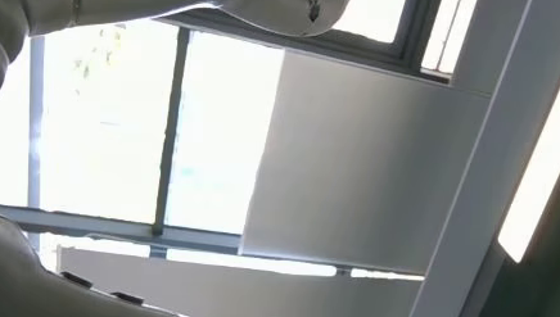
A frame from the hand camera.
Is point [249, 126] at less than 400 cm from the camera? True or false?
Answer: True
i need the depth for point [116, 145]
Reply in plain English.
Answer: Roughly 226 cm.
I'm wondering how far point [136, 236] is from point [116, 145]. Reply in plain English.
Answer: Roughly 40 cm in a straight line.
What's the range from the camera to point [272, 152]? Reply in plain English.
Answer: Approximately 209 cm.
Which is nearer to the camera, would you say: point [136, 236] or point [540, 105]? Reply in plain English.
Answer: Point [540, 105], it seems.
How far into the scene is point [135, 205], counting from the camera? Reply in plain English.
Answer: I'd estimate 239 cm.
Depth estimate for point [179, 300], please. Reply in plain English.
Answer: 247 cm or so.
